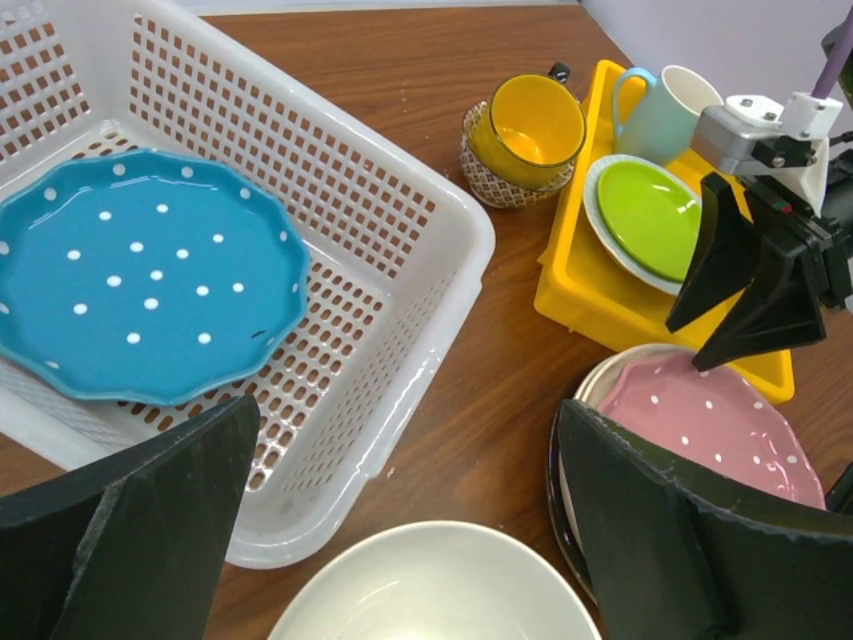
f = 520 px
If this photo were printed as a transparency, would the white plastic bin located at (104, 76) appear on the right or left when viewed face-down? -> right
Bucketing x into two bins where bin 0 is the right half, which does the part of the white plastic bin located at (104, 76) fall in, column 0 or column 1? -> column 1
